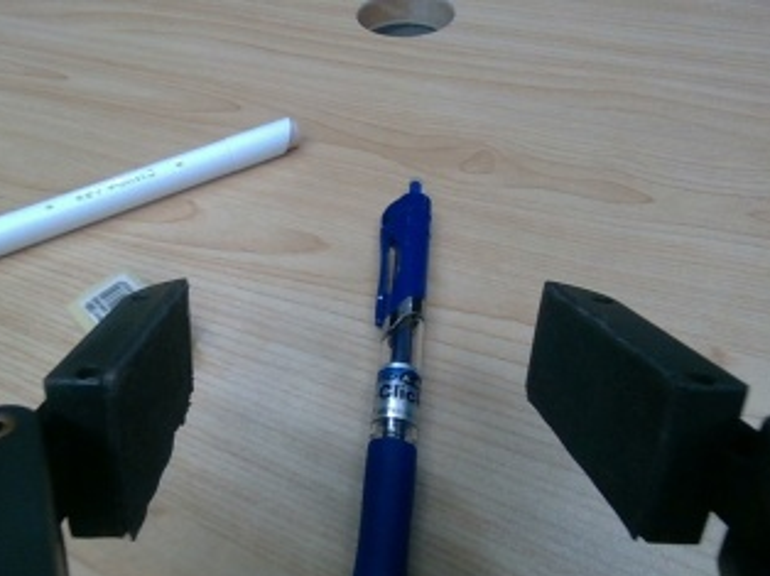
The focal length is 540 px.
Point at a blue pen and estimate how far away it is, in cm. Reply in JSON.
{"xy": [383, 550], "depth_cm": 11.0}
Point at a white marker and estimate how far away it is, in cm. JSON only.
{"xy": [28, 226], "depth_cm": 18.3}
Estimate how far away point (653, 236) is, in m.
0.169
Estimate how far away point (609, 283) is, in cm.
16.0
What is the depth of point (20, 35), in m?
0.298
